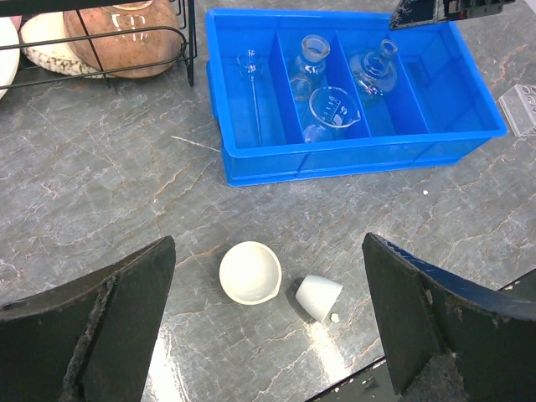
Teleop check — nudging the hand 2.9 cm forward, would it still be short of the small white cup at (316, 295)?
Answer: yes
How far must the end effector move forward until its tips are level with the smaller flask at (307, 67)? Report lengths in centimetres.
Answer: 30.6 cm
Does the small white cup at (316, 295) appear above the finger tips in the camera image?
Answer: no
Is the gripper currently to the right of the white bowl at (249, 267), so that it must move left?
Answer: yes
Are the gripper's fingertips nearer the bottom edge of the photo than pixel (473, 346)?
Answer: no
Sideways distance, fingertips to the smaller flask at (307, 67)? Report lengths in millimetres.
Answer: right by 46 mm
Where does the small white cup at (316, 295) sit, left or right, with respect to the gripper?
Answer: right
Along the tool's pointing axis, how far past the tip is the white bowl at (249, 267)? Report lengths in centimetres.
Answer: 9.0 cm
